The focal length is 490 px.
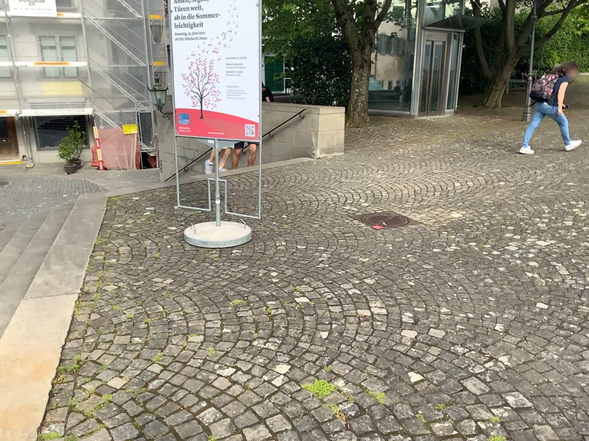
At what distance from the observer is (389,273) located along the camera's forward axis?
382 cm

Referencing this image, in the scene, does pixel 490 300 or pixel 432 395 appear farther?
pixel 490 300

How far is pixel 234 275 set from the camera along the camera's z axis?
3.74 m

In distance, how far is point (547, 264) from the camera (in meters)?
3.88

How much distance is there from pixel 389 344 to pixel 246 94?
8.19 ft

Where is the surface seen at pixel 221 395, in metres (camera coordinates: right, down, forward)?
(-0.32, 0.82, 2.31)

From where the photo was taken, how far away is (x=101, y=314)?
120 inches

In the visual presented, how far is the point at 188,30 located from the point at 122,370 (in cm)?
307

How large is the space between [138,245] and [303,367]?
2.35 m

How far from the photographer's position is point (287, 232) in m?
4.79

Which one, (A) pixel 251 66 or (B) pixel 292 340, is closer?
(B) pixel 292 340

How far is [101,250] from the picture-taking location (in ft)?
13.7

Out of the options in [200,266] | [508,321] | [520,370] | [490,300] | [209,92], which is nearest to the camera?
[520,370]

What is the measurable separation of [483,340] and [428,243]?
5.47 feet

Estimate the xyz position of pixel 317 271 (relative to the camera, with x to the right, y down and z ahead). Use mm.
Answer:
(220, 398, 3855)

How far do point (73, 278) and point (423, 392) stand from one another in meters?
2.59

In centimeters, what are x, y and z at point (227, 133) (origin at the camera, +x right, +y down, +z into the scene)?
(-56, -79, 441)

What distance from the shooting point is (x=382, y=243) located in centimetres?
446

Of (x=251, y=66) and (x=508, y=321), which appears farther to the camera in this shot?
(x=251, y=66)

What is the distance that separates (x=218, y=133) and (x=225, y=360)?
2.40 meters

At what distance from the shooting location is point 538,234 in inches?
178

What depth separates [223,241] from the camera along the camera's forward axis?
4438 mm

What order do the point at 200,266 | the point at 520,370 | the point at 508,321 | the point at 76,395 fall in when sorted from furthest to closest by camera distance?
1. the point at 200,266
2. the point at 508,321
3. the point at 520,370
4. the point at 76,395
